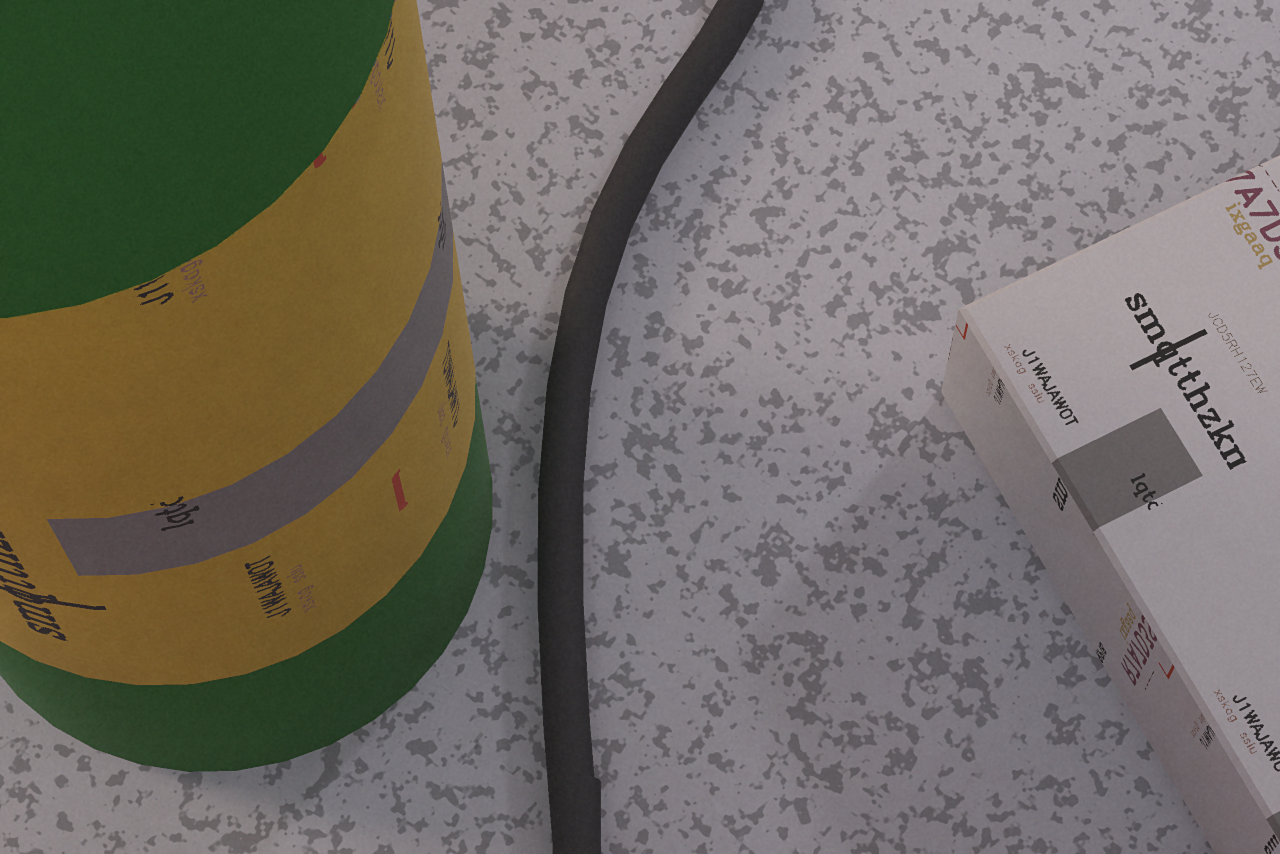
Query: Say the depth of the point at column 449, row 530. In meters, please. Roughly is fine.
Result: 0.38 metres
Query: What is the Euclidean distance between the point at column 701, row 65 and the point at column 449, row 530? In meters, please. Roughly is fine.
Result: 0.09 metres
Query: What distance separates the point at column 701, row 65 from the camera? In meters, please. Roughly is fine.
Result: 0.44 metres
